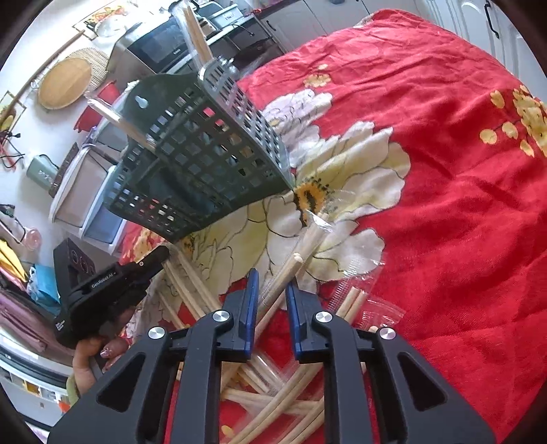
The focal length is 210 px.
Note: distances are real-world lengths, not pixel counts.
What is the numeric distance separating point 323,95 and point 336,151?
0.343 ft

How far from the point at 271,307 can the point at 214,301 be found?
5.9cm

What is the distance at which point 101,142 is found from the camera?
0.607 meters

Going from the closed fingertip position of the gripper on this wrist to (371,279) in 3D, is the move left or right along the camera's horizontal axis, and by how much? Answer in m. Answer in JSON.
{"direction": "right", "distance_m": 0.056}

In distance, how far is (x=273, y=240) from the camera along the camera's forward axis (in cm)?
15.6

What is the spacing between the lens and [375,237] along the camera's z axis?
117 mm

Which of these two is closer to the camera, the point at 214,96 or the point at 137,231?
the point at 214,96

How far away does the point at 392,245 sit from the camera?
108mm

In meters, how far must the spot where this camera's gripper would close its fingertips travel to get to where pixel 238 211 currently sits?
0.079

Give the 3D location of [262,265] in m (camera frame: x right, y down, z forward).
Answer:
(-0.007, 0.030, 0.152)

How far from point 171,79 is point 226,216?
0.473ft

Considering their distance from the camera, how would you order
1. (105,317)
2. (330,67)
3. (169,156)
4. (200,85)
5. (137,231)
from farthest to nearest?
(137,231)
(330,67)
(105,317)
(169,156)
(200,85)

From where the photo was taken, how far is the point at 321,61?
0.248m

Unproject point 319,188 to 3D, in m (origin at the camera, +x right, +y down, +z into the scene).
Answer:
(0.036, -0.028, 0.153)

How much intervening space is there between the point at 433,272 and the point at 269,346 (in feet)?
0.367

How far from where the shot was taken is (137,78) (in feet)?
2.337

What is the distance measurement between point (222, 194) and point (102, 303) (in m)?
0.173

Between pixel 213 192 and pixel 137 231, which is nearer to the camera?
pixel 213 192

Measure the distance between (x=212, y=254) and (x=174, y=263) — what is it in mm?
70

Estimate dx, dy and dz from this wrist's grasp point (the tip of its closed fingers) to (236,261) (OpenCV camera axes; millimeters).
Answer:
(-29, -7, 38)

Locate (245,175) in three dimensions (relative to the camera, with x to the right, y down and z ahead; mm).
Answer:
(-21, -39, 163)

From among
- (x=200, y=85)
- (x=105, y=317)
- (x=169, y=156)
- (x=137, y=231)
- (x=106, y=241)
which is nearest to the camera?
(x=200, y=85)

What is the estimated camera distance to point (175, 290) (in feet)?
0.694

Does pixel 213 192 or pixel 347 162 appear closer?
pixel 347 162

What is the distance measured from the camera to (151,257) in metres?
0.216

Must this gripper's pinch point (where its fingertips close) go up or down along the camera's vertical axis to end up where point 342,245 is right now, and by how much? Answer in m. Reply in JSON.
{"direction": "up", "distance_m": 0.023}

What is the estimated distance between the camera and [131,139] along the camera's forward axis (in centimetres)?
18.8
